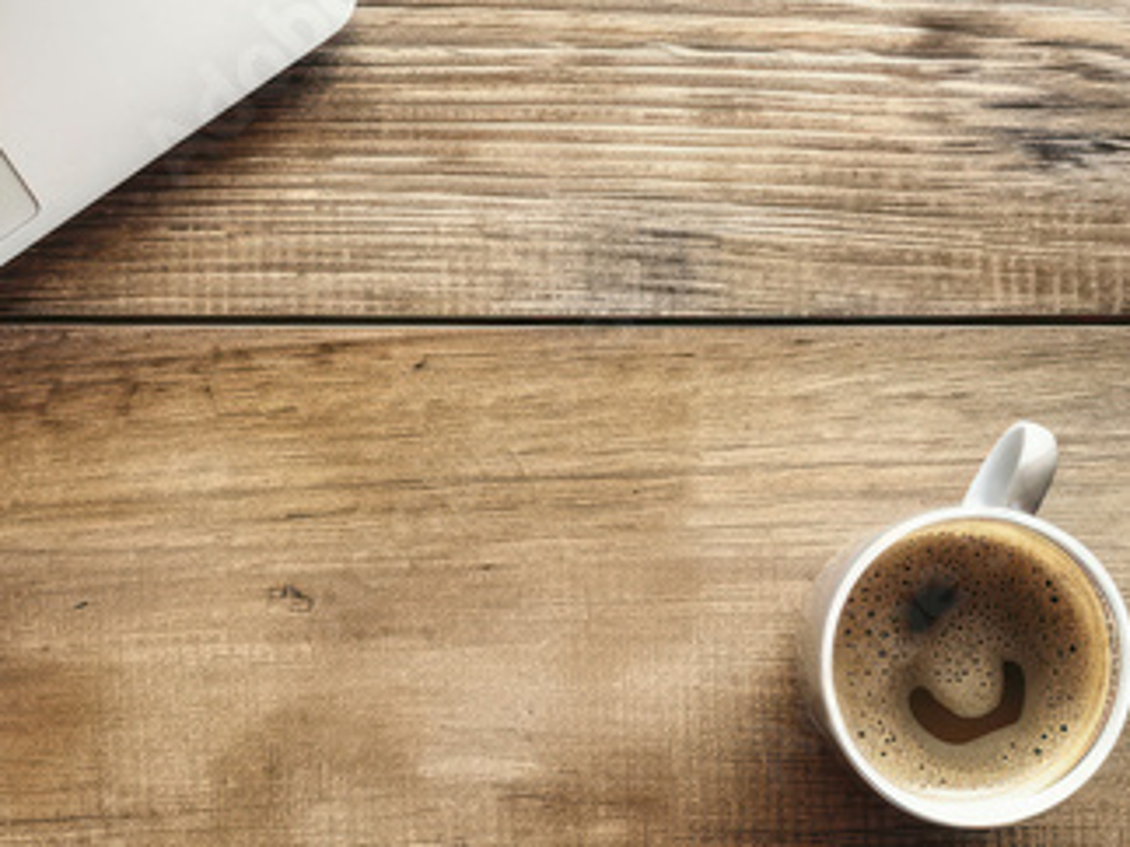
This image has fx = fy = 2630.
What depth does the camera see the point at (589, 834) at? Around 78.4 cm.
Find the distance between the point at (197, 659) and the camera. Around 78.2 cm.
What's the camera depth reading for the white ceramic mug located at (1012, 512)? Around 73.3 cm.
Tell me how far it is between the white ceramic mug located at (1012, 512) and the coffee cup located at (974, 652). Around 5.7 cm.
If I'm looking through this camera, how far away is the coffee cup located at (974, 652)? Around 76.9 cm.
In the actual world, the point at (50, 103) is how far from the point at (589, 834)? Around 26.8 cm.
Depth reading at the point at (627, 449)? Around 78.5 cm.
